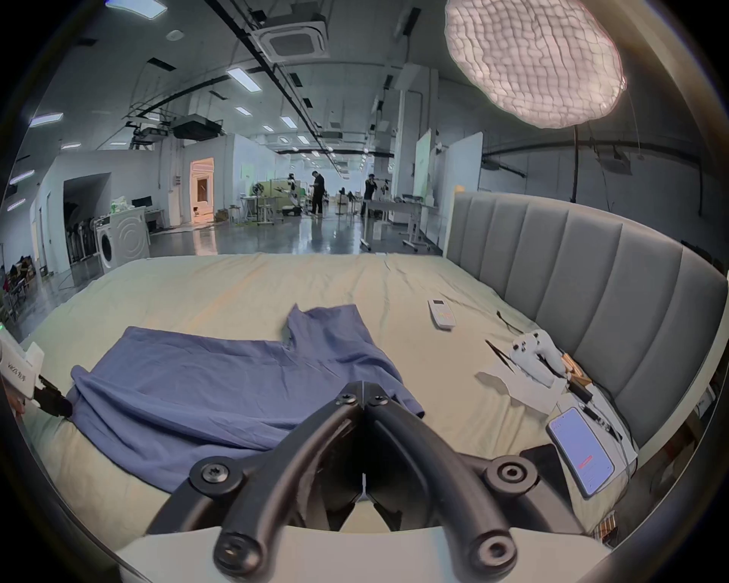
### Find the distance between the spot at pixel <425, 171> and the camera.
approx. 334.4 cm

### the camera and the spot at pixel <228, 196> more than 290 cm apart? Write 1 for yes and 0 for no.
1

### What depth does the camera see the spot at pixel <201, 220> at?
approx. 555.4 cm

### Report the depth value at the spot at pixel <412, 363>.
approx. 36.6 cm

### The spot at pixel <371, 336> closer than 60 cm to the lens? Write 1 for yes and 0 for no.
1

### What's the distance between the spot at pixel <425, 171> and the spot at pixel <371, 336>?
approx. 381.2 cm

